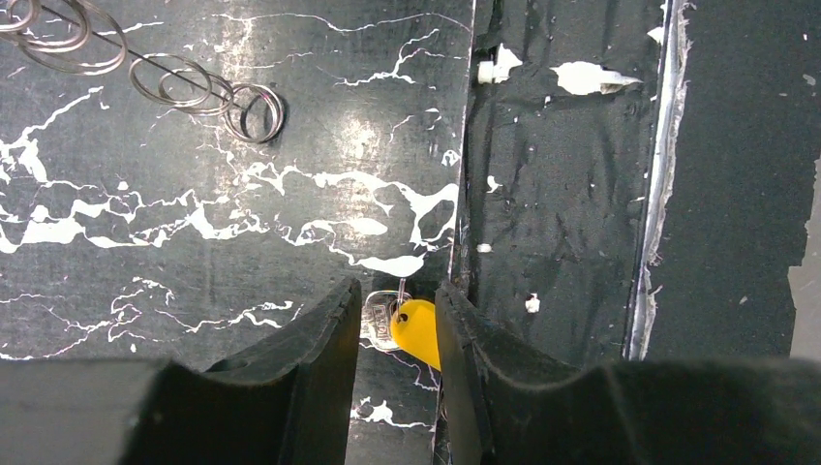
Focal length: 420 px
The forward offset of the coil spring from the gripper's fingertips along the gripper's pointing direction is 9.6 cm.
